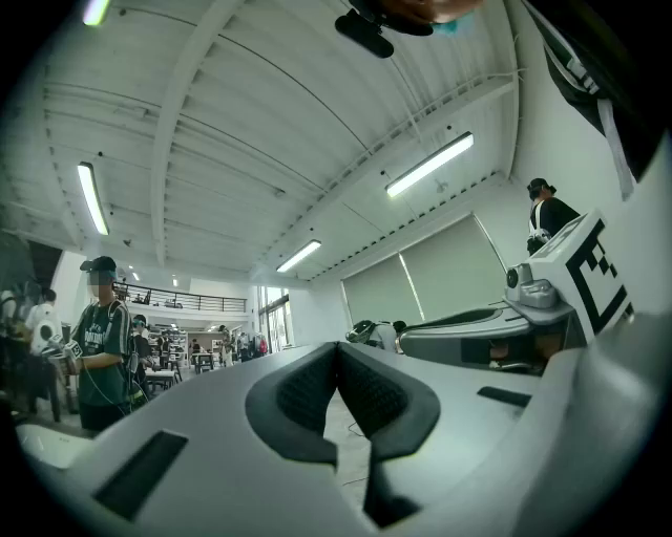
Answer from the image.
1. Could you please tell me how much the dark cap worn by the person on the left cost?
Sorry, the photo can't show its price.
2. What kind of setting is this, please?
A large, bright indoor hall
3. Estimate, in the real 3D scene, the distance from the ceiling @ column 263, row 126 to the spot at column 238, row 267.
Approximately 314 cm
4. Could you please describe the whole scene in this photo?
This is a wide fisheye view of a large, bright indoor space, with a pale gripper with dark jaws in the foreground. Several people are standing around, including one on the left in a dark cap and a dark shirt with light stripes, and one on the right near a white panel with a black pattern. Long lights hang from the pale ceiling, and a railed upper level can be seen in the background.
